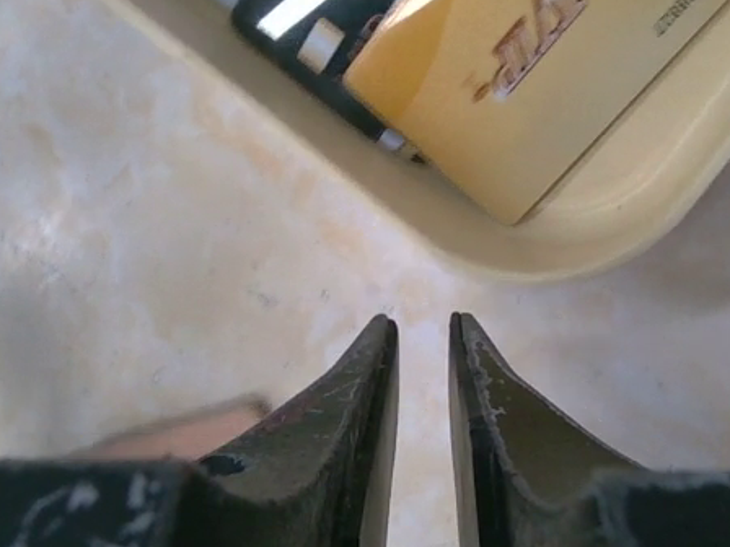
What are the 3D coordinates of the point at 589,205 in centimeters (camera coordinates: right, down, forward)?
(5.2, -1.6, 16.0)

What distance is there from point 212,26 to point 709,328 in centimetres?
14.4

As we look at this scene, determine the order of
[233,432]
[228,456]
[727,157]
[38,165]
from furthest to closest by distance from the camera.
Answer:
[38,165] > [233,432] > [727,157] > [228,456]

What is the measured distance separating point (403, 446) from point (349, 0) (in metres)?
0.120

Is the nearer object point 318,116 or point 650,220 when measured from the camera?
point 650,220

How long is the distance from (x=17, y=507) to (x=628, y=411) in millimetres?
160

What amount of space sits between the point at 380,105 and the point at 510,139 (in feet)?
0.106

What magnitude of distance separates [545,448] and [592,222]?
9.1 centimetres

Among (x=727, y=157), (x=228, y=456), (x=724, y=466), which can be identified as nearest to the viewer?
(x=228, y=456)

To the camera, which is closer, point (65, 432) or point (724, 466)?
point (724, 466)

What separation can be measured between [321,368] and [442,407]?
3.8cm

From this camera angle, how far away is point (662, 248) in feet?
0.524

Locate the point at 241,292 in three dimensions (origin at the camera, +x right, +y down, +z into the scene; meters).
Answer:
(-0.036, 0.005, 0.218)

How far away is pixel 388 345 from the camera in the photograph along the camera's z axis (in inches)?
4.88

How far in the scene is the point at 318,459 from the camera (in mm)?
77

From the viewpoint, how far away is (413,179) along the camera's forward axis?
0.165 m

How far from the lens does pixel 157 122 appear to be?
8.73 inches

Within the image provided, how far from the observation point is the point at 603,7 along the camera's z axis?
14.7 centimetres

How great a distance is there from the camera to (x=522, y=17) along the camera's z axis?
0.503ft

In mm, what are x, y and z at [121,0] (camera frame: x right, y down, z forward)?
(-58, -66, 173)

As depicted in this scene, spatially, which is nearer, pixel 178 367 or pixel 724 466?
pixel 724 466

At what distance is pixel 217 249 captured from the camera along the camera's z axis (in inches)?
8.64

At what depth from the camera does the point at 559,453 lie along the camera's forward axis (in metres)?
0.076
